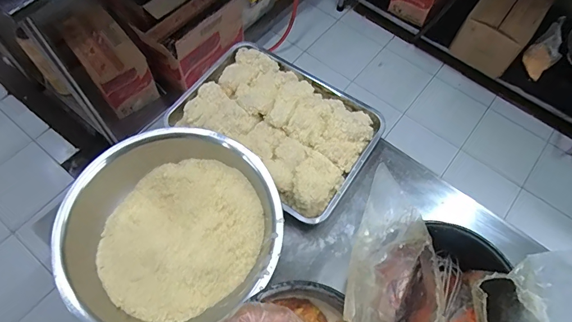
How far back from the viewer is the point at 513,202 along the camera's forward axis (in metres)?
1.562

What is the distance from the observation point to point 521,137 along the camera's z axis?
1.724 metres

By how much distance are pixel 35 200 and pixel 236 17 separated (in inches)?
41.82

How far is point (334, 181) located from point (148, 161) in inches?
13.63

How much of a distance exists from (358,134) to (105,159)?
46.2 cm

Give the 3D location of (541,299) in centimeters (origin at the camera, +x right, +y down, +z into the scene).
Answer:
(32.8, 17.8, 49.0)

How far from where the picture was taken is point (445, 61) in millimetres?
1911

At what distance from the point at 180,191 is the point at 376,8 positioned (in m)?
1.660

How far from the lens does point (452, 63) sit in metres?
1.889

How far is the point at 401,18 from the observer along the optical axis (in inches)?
72.82

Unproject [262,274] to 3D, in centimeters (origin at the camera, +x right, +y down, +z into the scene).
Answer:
(-3.5, 16.9, 57.1)

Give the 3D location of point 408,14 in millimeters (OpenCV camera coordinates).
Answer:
(582, -697, 1818)

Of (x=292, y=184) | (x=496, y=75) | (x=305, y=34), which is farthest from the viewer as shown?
(x=305, y=34)

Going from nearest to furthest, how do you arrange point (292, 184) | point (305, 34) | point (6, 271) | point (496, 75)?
point (292, 184) → point (6, 271) → point (496, 75) → point (305, 34)

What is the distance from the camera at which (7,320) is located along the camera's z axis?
4.311 ft

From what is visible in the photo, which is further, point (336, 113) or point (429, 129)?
point (429, 129)

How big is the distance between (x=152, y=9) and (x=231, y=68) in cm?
84.0

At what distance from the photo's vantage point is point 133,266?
62.8 cm

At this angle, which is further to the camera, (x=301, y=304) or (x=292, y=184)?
(x=292, y=184)

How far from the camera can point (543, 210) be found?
154.6cm

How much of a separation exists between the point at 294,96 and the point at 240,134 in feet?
0.436

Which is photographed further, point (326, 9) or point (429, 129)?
point (326, 9)

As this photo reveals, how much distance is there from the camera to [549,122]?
1.716 m
